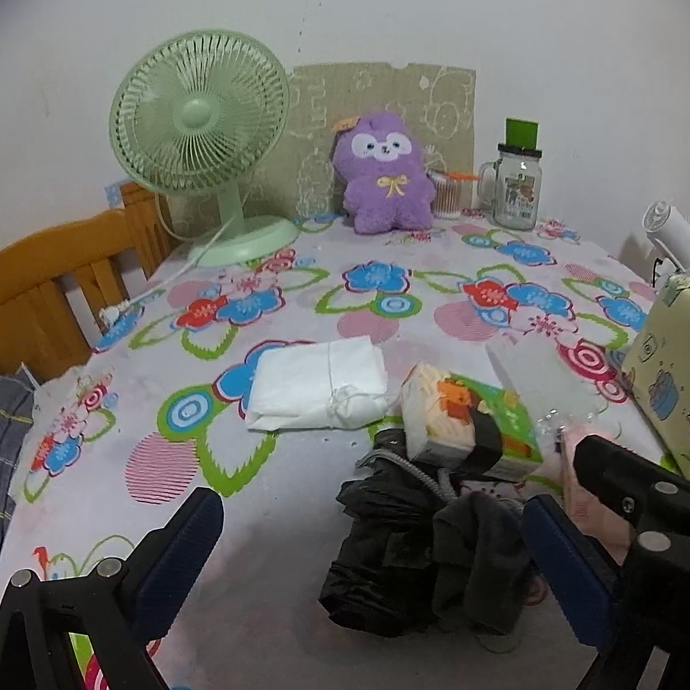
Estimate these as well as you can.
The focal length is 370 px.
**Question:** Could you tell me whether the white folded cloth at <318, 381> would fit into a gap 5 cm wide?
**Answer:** no

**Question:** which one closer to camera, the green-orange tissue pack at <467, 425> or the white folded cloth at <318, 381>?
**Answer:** the green-orange tissue pack

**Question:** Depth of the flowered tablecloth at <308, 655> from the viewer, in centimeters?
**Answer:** 12.7 cm

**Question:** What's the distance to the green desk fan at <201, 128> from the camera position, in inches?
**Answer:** 11.4 in

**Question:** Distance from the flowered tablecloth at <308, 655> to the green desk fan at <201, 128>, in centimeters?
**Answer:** 45.9 cm

